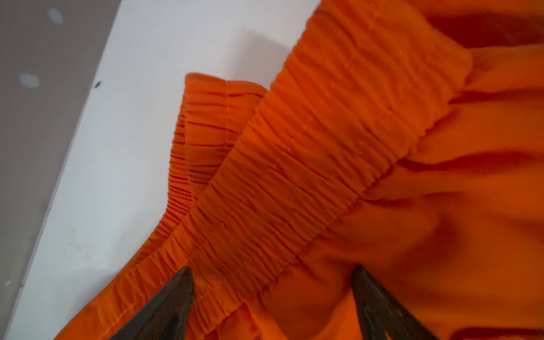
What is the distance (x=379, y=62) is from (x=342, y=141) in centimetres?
2.7

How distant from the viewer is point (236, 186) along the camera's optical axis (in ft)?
0.27

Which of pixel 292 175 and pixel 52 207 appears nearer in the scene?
pixel 292 175

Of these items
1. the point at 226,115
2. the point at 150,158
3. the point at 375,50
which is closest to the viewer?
the point at 375,50

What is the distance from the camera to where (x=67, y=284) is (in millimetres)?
128

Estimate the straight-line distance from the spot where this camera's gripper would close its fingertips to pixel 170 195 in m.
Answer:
0.07

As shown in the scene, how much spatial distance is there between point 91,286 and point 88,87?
125 millimetres

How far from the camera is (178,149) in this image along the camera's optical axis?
0.333 feet

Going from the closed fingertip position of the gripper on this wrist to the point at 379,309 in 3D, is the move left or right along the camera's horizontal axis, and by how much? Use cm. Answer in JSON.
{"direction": "right", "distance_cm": 4.1}

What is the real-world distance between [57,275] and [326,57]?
0.21 meters

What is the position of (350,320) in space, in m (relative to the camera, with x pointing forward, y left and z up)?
(0.084, -0.035, -0.063)

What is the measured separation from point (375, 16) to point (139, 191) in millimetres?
146

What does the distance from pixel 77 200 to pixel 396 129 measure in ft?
0.62

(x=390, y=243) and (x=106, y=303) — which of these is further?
(x=106, y=303)

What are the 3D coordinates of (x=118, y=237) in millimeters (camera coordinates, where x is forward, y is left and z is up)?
(124, 99, -44)

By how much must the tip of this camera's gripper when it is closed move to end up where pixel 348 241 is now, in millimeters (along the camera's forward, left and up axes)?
(-17, -32, 22)

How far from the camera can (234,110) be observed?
91 mm

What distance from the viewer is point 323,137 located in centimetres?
7.1

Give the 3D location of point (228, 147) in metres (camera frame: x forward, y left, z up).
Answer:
(0.091, 0.020, 0.008)

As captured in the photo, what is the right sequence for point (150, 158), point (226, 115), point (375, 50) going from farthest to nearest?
point (150, 158)
point (226, 115)
point (375, 50)

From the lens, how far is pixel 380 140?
2.73 inches

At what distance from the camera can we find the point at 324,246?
7.9 cm

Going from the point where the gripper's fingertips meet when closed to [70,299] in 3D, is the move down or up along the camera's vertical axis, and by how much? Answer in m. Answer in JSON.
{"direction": "down", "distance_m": 0.033}

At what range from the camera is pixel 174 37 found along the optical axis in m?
0.12

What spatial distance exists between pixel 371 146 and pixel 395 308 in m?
0.05

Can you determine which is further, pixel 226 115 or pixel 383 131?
pixel 226 115

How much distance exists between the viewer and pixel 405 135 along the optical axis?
0.227 ft
